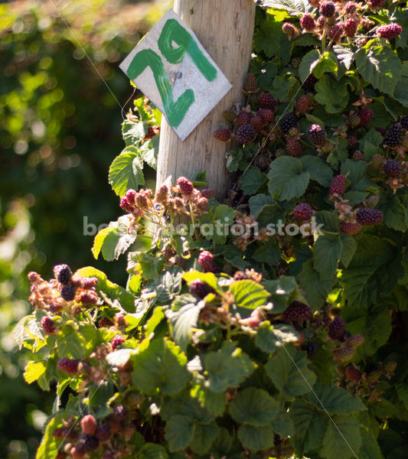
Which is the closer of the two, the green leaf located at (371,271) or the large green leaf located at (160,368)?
The large green leaf sits closer.
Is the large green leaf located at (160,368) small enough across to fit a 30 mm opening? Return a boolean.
False
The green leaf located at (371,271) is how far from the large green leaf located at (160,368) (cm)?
approx 26.1 cm
